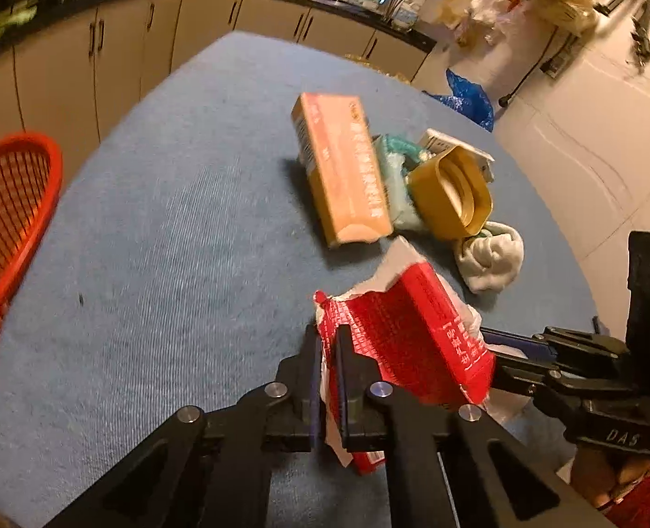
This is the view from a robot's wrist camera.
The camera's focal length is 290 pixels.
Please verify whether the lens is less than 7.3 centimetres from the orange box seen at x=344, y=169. No
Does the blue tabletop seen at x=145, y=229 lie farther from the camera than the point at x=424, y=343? Yes
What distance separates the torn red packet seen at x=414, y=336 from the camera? 11.1 centimetres
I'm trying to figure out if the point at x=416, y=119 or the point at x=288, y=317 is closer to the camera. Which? The point at x=288, y=317
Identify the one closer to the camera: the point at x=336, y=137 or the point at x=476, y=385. The point at x=476, y=385
